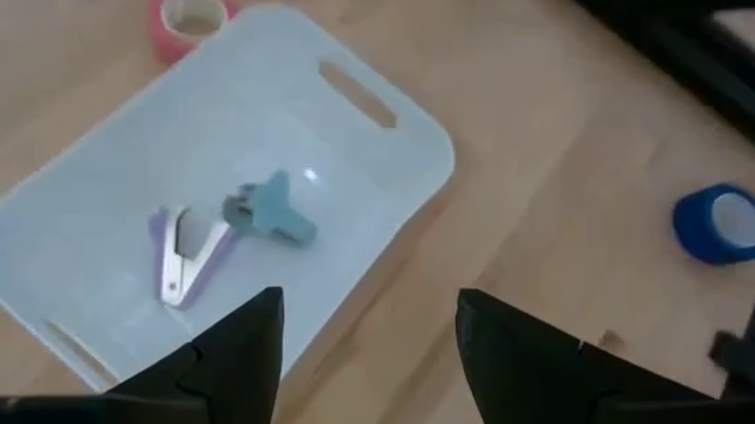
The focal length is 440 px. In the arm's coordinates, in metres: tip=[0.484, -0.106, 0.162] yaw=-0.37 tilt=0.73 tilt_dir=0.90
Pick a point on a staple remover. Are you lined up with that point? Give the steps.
Staple remover: at (189, 252)
Where the gripper would land if lowered vertically: (273, 346)
Offset right in the image ≈ -0.052 m
Offset up in the image ≈ 0.052 m
Image right, in the arm's axes = (cos(yaw), sin(yaw)) = (cos(-0.37), sin(-0.37)) = (0.932, -0.362)
Image up, in the arm's axes = (-sin(yaw), cos(yaw)) = (0.362, 0.932)
Move = offset right * image right + offset up * image up = -0.052 * (0.932, -0.362) + 0.052 * (0.362, 0.932) = (-0.030, 0.067) m
Goal = tip + move = (0.484, -0.106) + (-0.030, 0.067) = (0.454, -0.039) m
Length of the move = sqrt((-0.030)^2 + 0.067^2) = 0.073 m
Lined up (within 0.02 m)? 0.073 >= 0.02, so no
